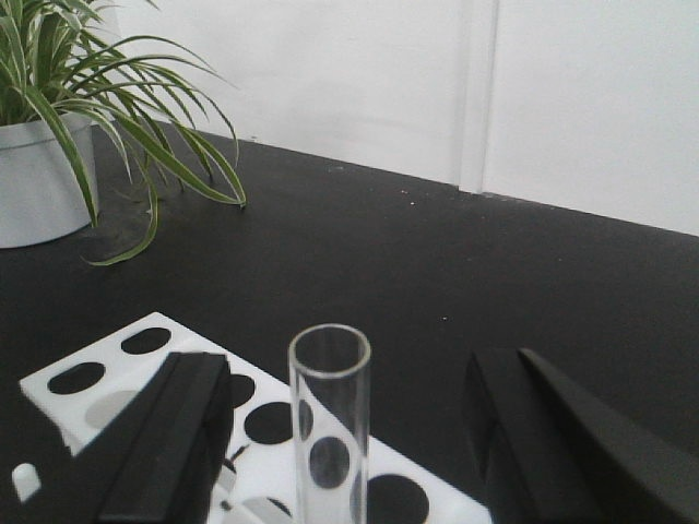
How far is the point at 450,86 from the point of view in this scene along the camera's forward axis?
0.663 metres

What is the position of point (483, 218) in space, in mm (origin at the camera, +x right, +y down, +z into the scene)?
(152, -30, 615)

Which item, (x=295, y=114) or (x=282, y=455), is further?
(x=295, y=114)

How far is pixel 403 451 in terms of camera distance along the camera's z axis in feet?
1.066

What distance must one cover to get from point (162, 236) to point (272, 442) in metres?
0.432

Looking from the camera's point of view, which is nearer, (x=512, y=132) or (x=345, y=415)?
(x=345, y=415)

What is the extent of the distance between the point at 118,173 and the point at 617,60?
2.107ft

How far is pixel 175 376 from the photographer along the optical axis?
10.2 cm

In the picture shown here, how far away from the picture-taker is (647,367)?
0.385 meters

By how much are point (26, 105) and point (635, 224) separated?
63.8 cm

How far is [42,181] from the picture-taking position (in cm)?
55.3

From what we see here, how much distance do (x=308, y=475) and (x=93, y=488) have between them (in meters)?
0.064

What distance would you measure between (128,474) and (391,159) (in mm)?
704

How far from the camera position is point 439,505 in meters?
0.181

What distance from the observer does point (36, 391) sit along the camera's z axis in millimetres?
236

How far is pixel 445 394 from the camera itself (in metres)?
0.364

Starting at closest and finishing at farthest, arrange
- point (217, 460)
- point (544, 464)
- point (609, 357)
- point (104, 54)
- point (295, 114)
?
point (544, 464) < point (217, 460) < point (609, 357) < point (104, 54) < point (295, 114)

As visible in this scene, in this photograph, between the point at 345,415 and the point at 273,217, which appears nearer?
the point at 345,415

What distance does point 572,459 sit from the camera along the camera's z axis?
3.29 inches

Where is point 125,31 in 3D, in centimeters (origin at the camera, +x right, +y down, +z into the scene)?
(-41.7, -39.9, 101.3)

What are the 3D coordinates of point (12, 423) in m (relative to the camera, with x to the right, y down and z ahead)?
(-0.216, 0.114, 0.349)

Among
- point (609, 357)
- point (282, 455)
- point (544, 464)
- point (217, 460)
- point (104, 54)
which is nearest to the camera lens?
point (544, 464)

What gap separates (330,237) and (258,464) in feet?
1.295
